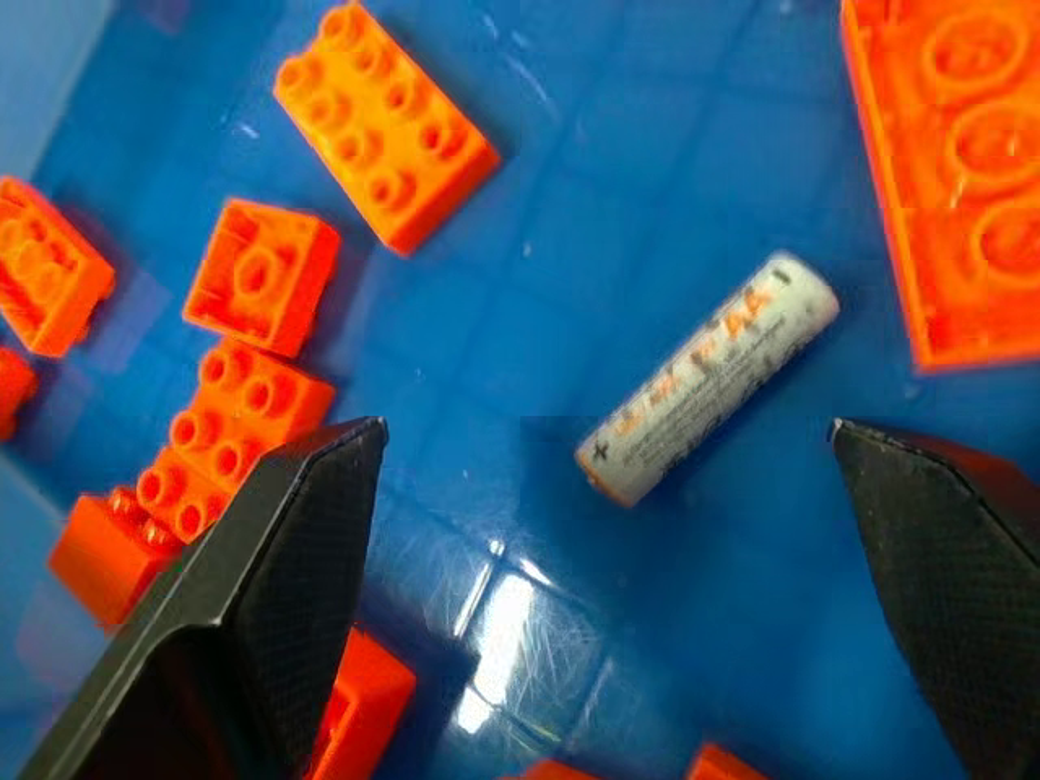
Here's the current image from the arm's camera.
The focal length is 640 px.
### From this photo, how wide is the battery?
0.014 metres

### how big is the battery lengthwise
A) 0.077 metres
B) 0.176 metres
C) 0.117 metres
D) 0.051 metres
D

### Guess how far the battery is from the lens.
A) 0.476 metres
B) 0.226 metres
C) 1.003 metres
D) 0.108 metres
D

